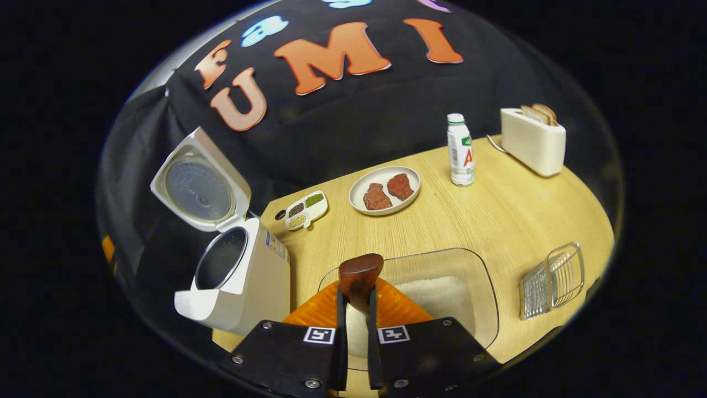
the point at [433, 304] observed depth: 19.1 cm
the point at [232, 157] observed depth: 68.7 cm
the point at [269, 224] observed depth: 62.4 cm
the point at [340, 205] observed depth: 51.2 cm
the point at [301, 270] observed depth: 36.3 cm
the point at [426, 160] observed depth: 51.2 cm
